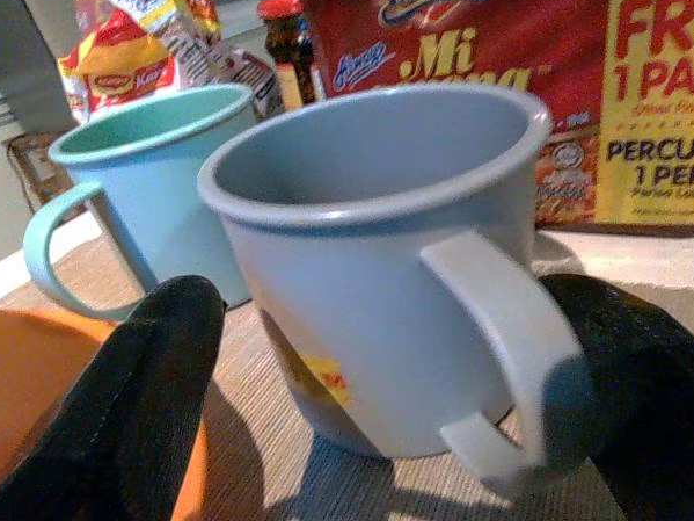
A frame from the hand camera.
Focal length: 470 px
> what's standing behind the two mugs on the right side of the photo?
a red and yellow food package
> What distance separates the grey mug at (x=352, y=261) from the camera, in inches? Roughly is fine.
3
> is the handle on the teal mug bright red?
no, the handle is teal like the rest of that mug.
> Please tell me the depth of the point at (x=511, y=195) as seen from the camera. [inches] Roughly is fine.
3
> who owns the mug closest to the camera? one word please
unknown
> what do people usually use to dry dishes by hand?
a dish towel
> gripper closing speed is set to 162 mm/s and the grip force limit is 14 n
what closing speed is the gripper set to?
the gripper closing speed is set to 162 mm/s.
